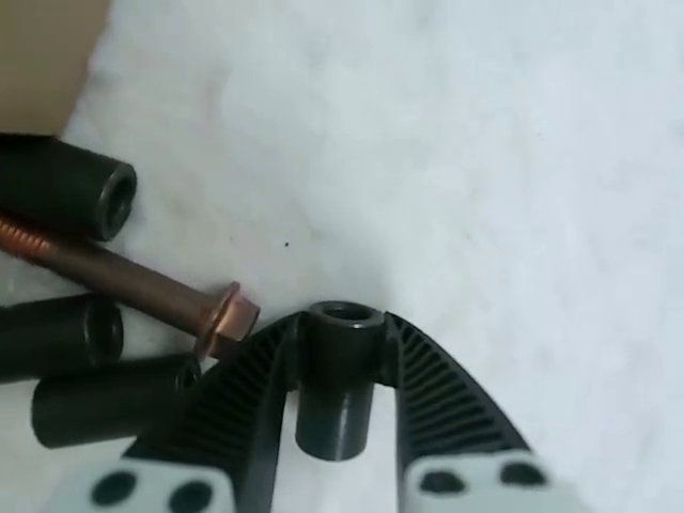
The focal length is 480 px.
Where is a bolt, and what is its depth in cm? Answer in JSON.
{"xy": [118, 275], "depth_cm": 10.6}
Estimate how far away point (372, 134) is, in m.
0.114
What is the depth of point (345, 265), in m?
0.120
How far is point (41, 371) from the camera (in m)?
0.104
